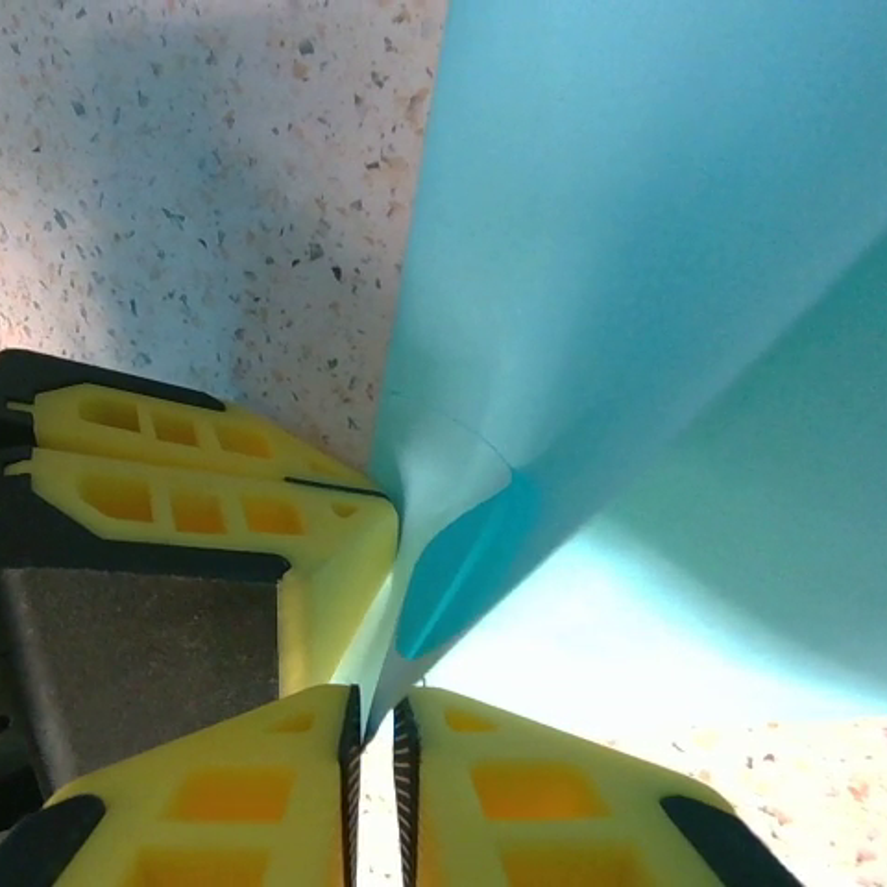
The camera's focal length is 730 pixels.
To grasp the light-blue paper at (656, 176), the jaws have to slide right.
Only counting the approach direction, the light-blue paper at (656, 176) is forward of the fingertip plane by 3 cm.
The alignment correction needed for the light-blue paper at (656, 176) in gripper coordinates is 3 cm to the right and 6 cm up.
